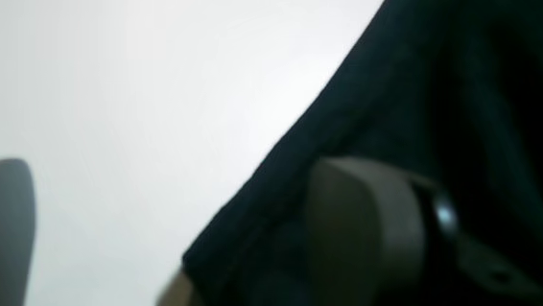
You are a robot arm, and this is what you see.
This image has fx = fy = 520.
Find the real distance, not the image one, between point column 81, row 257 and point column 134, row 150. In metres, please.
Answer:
0.040 metres
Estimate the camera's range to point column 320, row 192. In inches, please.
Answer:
4.0 inches
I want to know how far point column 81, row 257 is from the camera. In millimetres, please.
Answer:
148 millimetres
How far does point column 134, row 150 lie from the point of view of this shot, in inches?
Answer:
6.6 inches
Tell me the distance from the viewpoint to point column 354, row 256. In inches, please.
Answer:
3.4 inches
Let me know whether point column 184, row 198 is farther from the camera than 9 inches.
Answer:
No
